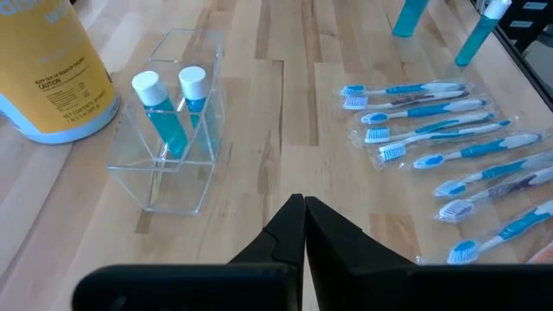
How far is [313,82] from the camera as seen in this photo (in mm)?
384

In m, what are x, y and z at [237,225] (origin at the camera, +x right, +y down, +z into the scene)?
(-0.039, 0.063, 0.263)

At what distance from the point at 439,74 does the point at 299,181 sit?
28.6cm

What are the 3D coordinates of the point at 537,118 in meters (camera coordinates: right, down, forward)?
(0.339, -0.052, 0.364)

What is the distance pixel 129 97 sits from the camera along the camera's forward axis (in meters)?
0.351

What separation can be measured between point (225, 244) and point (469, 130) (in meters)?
0.311

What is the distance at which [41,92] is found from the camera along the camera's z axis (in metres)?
0.251

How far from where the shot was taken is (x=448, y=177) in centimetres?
30.5

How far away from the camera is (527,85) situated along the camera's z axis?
404 mm

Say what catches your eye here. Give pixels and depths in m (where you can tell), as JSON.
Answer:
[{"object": "yellow jar", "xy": [47, 73], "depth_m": 0.244}, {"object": "clear toothbrushing station", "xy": [173, 160]}]

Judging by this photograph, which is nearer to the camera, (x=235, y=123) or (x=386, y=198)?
(x=386, y=198)

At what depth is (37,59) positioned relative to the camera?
9.16 inches

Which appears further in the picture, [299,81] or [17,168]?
[299,81]

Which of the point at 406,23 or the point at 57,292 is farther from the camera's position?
the point at 406,23

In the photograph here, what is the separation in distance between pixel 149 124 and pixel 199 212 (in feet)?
0.432

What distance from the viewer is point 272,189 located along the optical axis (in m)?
0.287

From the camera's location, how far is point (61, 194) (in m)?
0.270

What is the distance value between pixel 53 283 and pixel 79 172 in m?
0.108
